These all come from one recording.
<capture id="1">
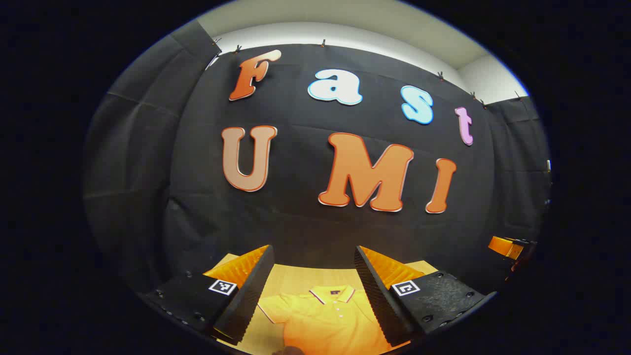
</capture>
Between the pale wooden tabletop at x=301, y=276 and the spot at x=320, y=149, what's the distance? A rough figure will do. 623 millimetres
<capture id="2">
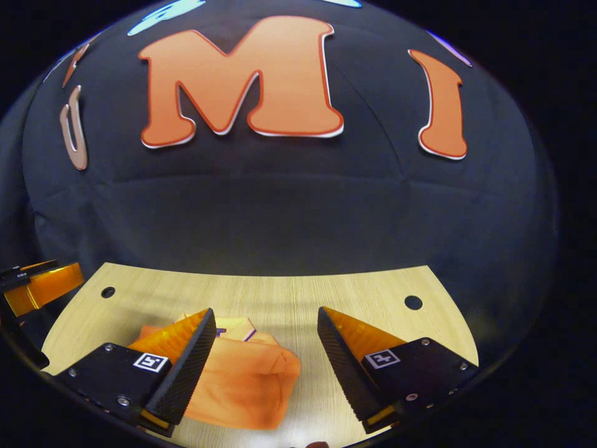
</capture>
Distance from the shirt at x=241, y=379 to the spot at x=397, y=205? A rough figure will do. 473 millimetres
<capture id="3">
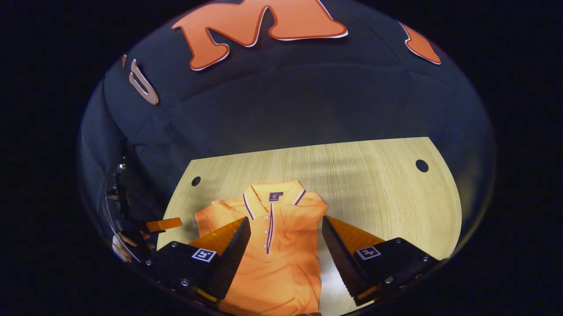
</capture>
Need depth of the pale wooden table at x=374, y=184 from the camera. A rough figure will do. 320 millimetres
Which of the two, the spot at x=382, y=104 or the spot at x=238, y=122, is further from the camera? the spot at x=238, y=122
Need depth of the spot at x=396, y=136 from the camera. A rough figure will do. 384 millimetres
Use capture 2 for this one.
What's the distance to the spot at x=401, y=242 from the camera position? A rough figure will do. 464 millimetres
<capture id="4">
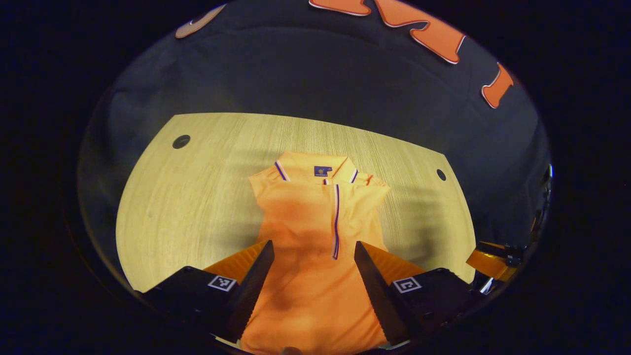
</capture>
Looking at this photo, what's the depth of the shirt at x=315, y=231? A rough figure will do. 256 millimetres
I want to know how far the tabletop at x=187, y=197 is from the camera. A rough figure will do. 245 millimetres
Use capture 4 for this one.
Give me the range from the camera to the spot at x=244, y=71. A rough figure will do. 262 millimetres
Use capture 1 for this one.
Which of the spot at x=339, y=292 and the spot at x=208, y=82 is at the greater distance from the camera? the spot at x=208, y=82
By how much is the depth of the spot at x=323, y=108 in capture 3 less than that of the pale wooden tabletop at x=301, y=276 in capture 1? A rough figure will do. 250 millimetres
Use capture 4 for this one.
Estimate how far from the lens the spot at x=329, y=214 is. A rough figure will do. 275 millimetres
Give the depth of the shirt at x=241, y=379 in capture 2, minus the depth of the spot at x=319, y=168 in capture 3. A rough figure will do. -191 millimetres
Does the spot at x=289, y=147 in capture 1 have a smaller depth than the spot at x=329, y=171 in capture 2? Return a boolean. false
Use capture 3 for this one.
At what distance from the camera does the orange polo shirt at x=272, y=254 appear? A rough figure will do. 258 millimetres
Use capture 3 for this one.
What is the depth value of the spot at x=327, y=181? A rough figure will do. 372 millimetres
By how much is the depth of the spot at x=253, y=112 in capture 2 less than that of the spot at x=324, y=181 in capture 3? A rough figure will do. 119 millimetres
